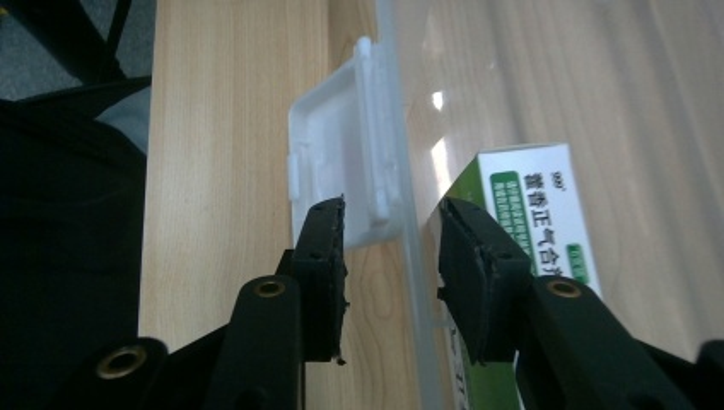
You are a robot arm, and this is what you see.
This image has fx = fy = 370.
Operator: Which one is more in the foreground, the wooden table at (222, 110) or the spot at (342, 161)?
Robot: the spot at (342, 161)
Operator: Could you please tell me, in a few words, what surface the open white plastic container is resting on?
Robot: The wooden table.
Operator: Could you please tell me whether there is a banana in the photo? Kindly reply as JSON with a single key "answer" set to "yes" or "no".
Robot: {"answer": "no"}
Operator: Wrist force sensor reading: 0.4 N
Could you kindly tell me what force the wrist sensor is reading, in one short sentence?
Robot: The wrist force sensor is reading 0.4 N.
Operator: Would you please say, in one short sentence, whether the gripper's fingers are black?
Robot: Yes, the gripper's fingers are black.
